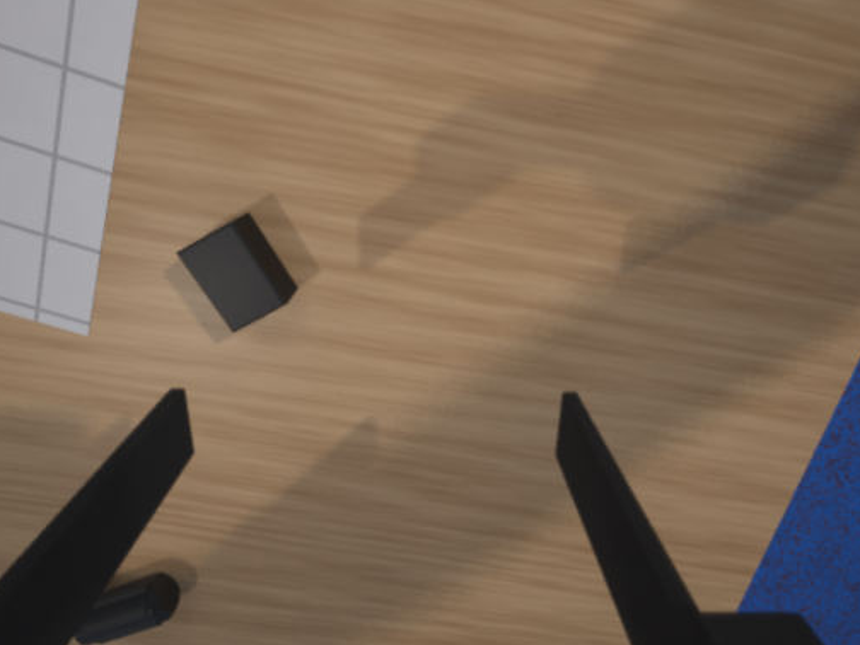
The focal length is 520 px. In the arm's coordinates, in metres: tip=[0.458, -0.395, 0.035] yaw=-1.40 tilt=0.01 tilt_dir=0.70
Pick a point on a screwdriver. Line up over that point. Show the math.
Screwdriver: pixel (130, 610)
Going straight down, the gripper lands at: (392, 312)
Offset right in the picture ~ -0.114 m
Offset up in the picture ~ -0.134 m
Picture right, in the arm's axes = (cos(yaw), sin(yaw)) = (cos(-1.40), sin(-1.40)) = (0.170, -0.985)
Picture up, in the arm's axes = (-sin(yaw), cos(yaw)) = (0.985, 0.170)
Move = offset right * picture right + offset up * picture up = -0.114 * (0.170, -0.985) + (-0.134) * (0.985, 0.170) = (-0.151, 0.090) m
New position = tip + move = (0.458, -0.395) + (-0.151, 0.090) = (0.307, -0.305) m
Distance to move = sqrt((-0.151)**2 + 0.090**2) = 0.176 m
Lined up to begin with (within 0.02 m)? 0.176 >= 0.02, so no
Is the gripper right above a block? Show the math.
Block: pixel (239, 272)
Going straight down, the gripper lands at: (392, 312)
Offset right in the picture ~ -0.051 m
Offset up in the picture ~ 0.022 m
Picture right, in the arm's axes = (cos(yaw), sin(yaw)) = (cos(-1.40), sin(-1.40)) = (0.170, -0.985)
Picture up, in the arm's axes = (-sin(yaw), cos(yaw)) = (0.985, 0.170)
Move = offset right * picture right + offset up * picture up = -0.051 * (0.170, -0.985) + 0.022 * (0.985, 0.170) = (0.013, 0.054) m
New position = tip + move = (0.458, -0.395) + (0.013, 0.054) = (0.471, -0.341) m
Distance to move = sqrt(0.013**2 + 0.054**2) = 0.056 m
Lined up (within 0.02 m)? 0.056 >= 0.02, so no
